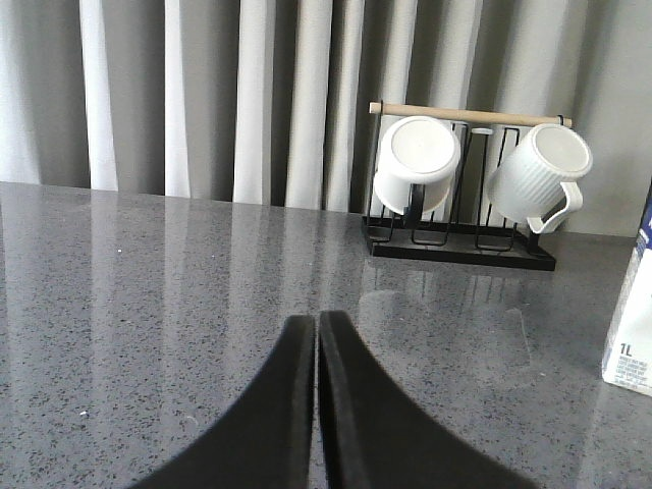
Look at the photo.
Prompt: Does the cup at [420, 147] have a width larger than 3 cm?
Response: Yes.

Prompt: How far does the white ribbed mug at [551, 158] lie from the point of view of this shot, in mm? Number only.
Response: 550

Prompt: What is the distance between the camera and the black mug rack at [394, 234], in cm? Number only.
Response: 65.9

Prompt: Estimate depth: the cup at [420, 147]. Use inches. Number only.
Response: 21.8

